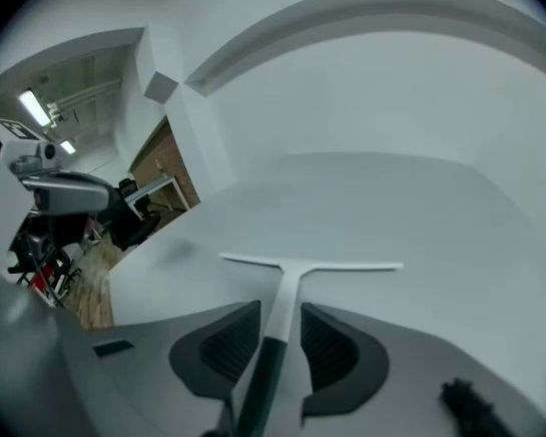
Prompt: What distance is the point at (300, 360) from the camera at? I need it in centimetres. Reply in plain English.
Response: Its depth is about 10.1 centimetres.

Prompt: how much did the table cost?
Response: can't tell from the photo

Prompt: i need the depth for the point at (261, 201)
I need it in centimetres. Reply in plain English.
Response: Roughly 40.5 centimetres.

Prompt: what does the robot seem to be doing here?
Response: it seems to be wiping the white table with a t-shaped tool held in its gripper.

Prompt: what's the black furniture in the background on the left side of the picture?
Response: looks like an office chair

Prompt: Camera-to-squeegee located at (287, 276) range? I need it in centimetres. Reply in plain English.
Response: Close to 16.2 centimetres.

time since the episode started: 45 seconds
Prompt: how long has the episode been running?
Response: 45 seconds

